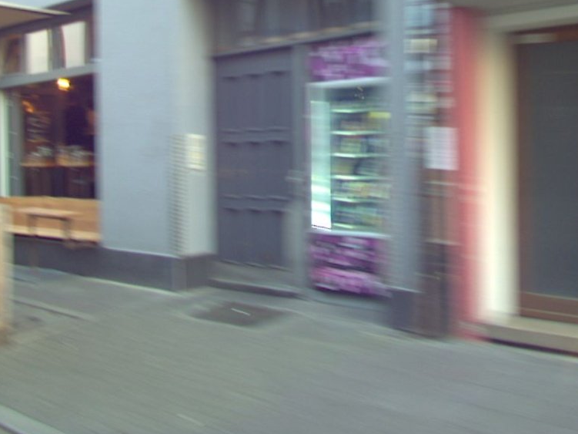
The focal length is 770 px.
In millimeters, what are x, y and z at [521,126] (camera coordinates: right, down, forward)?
(1659, -638, 5556)

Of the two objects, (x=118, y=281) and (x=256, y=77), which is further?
(x=118, y=281)

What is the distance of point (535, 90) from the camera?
5478 mm

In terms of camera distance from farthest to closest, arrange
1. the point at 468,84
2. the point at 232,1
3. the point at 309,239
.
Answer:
1. the point at 232,1
2. the point at 309,239
3. the point at 468,84

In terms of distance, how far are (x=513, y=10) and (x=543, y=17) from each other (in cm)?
21

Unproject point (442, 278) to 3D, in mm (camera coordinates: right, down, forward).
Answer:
(1083, 420, 5548)

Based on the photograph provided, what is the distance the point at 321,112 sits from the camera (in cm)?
697

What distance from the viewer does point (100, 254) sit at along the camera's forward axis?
856 cm

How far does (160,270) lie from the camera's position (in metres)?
7.86

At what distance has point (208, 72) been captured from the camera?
7862 millimetres

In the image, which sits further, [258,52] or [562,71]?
[258,52]

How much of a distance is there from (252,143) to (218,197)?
71cm

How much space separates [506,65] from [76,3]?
5362 millimetres

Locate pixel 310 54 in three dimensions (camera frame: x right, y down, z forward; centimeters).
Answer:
(19, -146, 704)

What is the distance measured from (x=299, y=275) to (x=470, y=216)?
7.36 feet

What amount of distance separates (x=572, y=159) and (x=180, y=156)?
12.6 feet

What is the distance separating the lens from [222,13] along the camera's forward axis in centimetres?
817

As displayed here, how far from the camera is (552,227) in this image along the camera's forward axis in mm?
5343

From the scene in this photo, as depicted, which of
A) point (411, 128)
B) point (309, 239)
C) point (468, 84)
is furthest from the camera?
point (309, 239)

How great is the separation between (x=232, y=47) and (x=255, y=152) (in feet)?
3.52

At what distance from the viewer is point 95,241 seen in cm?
858

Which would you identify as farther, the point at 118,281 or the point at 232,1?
the point at 118,281

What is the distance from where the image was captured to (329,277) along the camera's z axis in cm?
692
